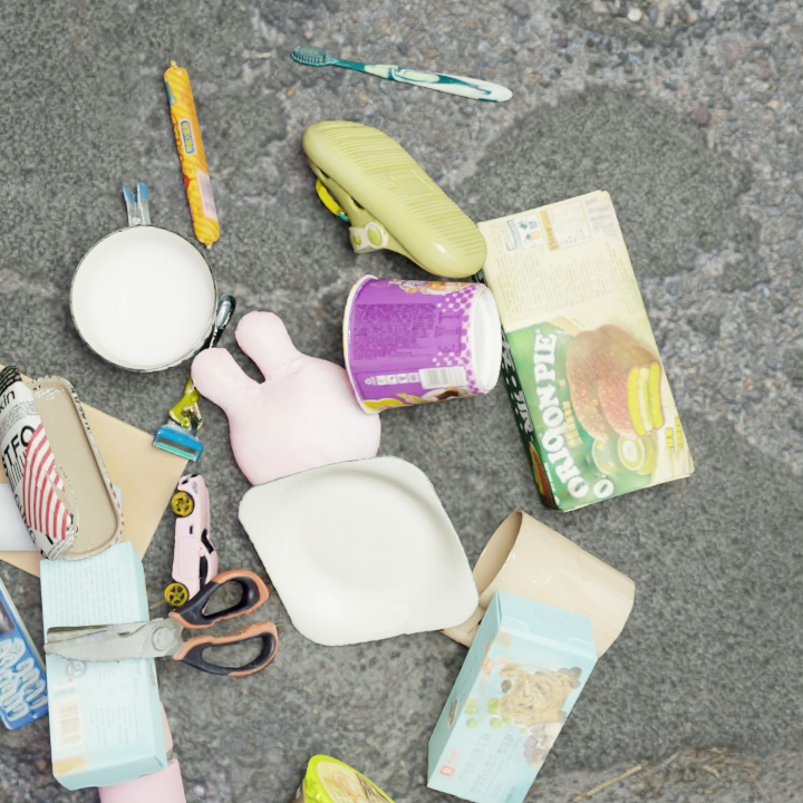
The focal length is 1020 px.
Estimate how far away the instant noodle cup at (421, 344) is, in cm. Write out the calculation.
Edges: (343, 345), (502, 345)
True size ≈ 12.3 cm
Size in the image = 502 − 343 = 159 px
Depth = focal length × true size ÷ size in the image = 1020 × 12.3 ÷ 159 = 78.9 cm
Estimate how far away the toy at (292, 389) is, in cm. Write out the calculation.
Edges: (246, 313), (356, 460)
True size ≈ 14.9 cm
Size in the image = √((356 − 246)² + (460 − 313)²) = 184 px
Depth = focal length × true size ÷ size in the image = 1020 × 14.9 ÷ 184 = 82.6 cm
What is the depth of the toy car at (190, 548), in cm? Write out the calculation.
Edges: (192, 474), (183, 604)
True size ≈ 10.5 cm
Size in the image = √((192 − 183)² + (604 − 474)²) = 130 px
Depth = focal length × true size ÷ size in the image = 1020 × 10.5 ÷ 130 = 82.4 cm
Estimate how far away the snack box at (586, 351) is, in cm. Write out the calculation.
Edges: (531, 209), (622, 495)
True size ≈ 24.4 cm
Size in the image = √((622 − 531)² + (495 − 209)²) = 300 px
Depth = focal length × true size ÷ size in the image = 1020 × 24.4 ÷ 300 = 83.0 cm
